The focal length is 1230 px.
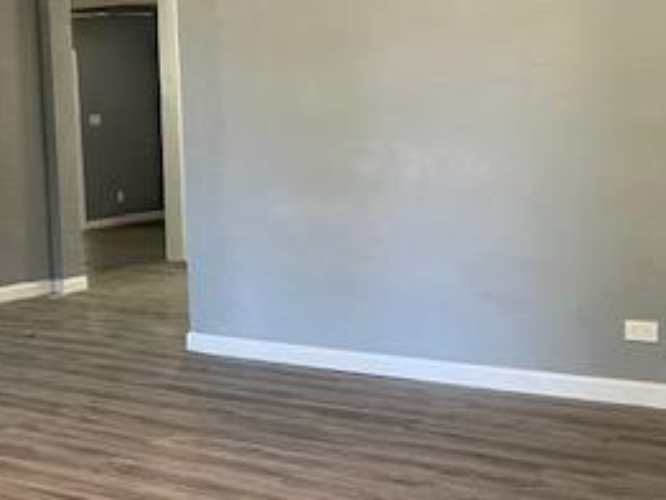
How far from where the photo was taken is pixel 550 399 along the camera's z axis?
539cm

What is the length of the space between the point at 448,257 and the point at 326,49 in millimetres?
1161

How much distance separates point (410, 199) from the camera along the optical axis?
5743 mm

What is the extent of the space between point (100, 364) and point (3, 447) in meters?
1.54

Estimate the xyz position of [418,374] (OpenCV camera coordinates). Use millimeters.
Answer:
(386, 575, 5821)

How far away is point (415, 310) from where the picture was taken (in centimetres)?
580

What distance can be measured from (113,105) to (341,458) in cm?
959

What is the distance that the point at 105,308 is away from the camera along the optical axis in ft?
26.3

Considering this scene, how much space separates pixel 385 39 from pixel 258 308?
153 centimetres

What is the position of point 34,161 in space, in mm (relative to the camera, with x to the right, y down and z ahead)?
(-2100, -626, 8499)

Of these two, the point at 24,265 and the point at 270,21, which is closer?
the point at 270,21

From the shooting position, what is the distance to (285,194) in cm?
614

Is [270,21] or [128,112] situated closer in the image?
[270,21]

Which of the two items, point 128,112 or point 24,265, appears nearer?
point 24,265

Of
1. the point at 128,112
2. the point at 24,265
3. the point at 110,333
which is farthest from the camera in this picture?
the point at 128,112

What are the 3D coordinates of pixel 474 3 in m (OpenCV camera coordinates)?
(0.61, -1.08, 5.46)

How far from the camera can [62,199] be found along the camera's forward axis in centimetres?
860

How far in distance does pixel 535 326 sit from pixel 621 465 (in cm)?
111

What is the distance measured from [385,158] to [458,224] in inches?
18.9

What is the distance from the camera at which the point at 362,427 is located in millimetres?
5008

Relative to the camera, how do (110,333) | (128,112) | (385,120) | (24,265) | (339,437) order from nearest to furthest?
(339,437) < (385,120) < (110,333) < (24,265) < (128,112)

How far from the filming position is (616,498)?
410 cm

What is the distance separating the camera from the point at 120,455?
4656 millimetres
